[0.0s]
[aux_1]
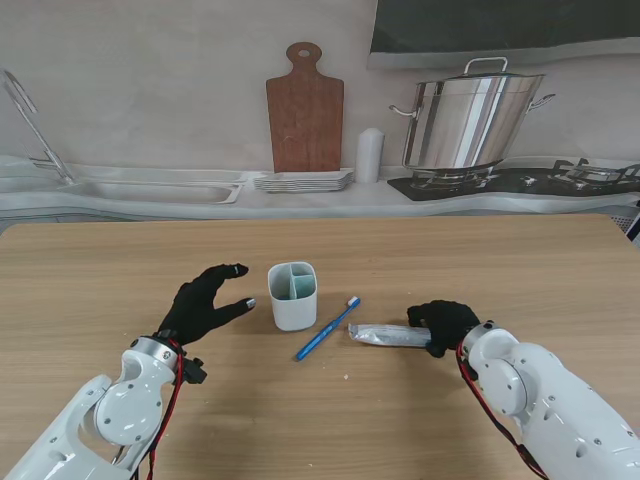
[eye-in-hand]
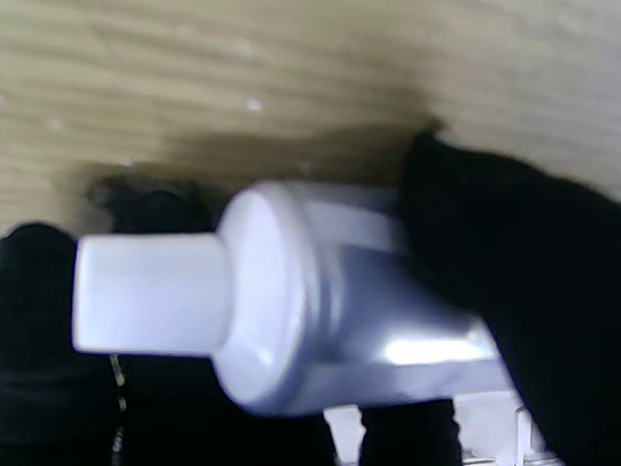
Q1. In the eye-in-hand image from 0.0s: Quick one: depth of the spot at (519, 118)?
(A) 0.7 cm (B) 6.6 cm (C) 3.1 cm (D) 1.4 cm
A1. B

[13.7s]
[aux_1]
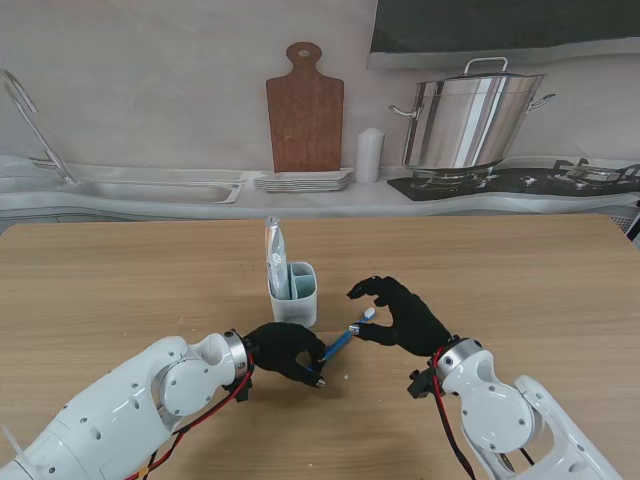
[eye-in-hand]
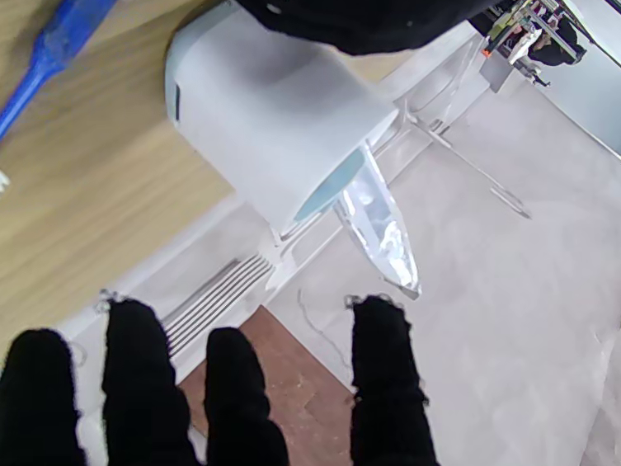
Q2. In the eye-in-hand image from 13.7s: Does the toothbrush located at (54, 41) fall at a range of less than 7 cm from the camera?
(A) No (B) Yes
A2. A

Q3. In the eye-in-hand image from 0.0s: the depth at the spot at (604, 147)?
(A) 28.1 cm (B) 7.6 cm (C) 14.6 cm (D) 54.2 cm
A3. B

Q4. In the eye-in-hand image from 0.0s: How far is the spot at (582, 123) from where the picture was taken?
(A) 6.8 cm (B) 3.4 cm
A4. A

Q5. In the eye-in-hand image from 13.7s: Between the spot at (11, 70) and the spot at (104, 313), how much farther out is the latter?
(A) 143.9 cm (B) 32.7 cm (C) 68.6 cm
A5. B

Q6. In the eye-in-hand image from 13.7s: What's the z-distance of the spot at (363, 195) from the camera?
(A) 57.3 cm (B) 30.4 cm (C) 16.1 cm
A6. B

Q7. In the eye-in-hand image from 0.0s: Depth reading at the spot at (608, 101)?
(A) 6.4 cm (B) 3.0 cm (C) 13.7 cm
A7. A

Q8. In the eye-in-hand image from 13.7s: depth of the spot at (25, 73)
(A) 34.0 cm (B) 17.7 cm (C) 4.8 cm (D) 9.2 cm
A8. B

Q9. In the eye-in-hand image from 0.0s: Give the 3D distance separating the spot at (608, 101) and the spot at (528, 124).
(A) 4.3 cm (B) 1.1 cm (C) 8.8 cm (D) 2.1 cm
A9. B

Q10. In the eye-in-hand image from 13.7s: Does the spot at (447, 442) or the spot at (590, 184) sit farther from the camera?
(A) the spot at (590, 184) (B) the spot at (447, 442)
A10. A

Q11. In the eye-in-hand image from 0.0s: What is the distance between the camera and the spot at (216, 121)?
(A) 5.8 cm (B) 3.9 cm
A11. A

